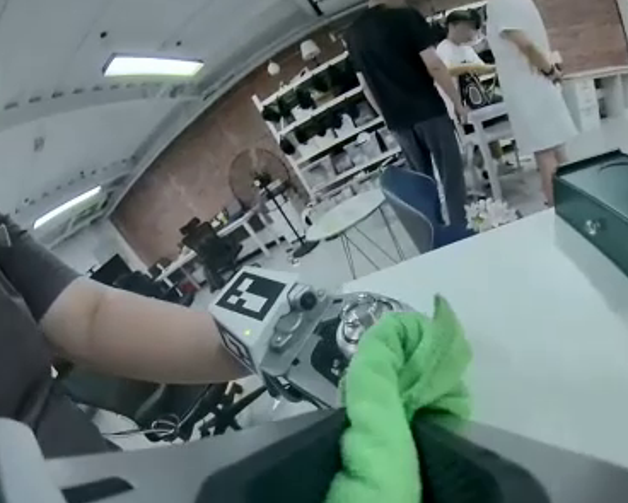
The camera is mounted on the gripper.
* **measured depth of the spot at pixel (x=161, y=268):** 213.2 inches
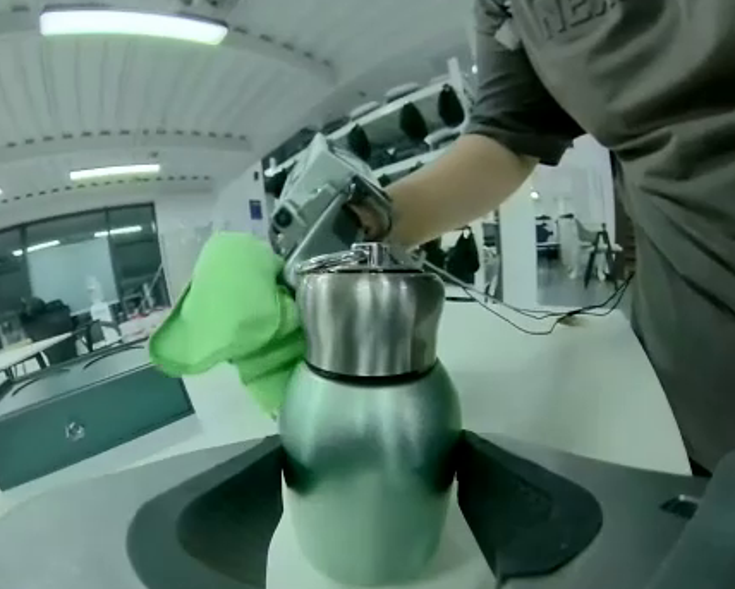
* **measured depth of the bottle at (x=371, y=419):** 3.2 inches
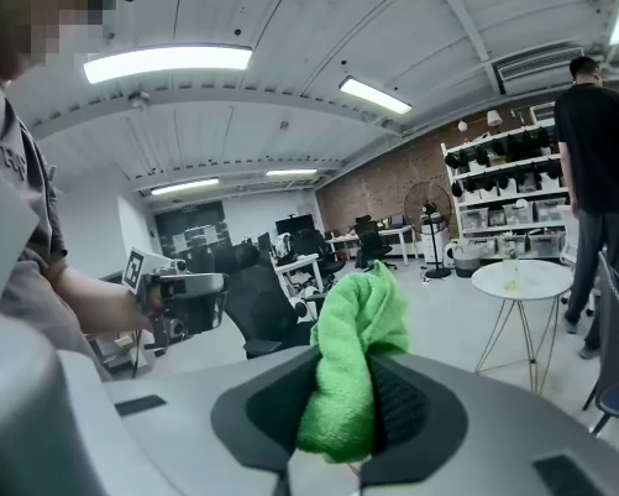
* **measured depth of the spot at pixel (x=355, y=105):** 98.6 inches
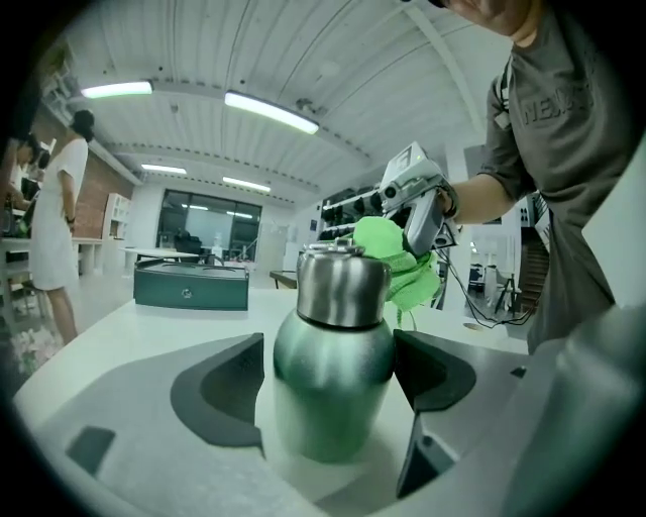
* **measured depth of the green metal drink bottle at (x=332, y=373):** 3.2 inches
